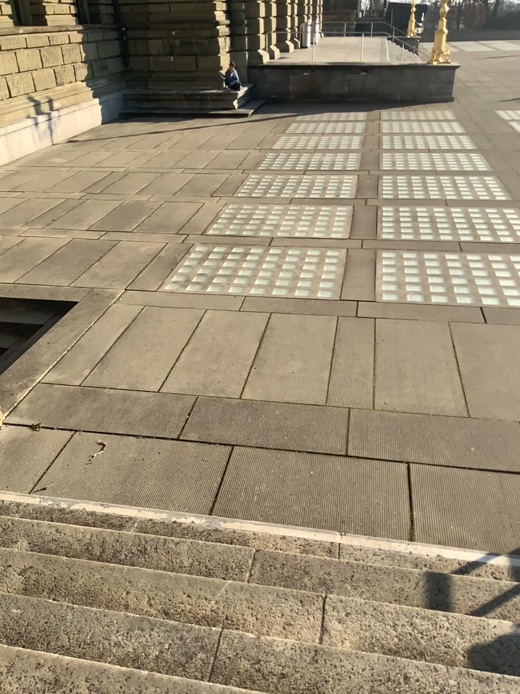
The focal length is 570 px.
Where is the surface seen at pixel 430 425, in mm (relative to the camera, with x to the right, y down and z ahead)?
(1363, 683, 4543)

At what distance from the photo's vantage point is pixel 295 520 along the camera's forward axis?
12.0 feet

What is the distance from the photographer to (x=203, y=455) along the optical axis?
4258mm

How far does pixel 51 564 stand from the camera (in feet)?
9.57

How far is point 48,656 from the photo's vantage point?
87.4 inches

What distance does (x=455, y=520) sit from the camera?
363 cm

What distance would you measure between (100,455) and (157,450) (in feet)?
1.37

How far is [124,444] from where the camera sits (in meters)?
4.39

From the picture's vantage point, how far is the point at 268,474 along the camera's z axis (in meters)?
4.06

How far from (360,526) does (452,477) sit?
0.83m

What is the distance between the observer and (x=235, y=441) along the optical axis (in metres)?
4.39

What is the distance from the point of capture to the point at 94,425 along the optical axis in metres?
4.61

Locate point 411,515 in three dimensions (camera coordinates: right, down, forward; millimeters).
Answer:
(983, 1128, 3682)

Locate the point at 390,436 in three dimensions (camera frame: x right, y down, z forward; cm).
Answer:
(101, 75, 443)
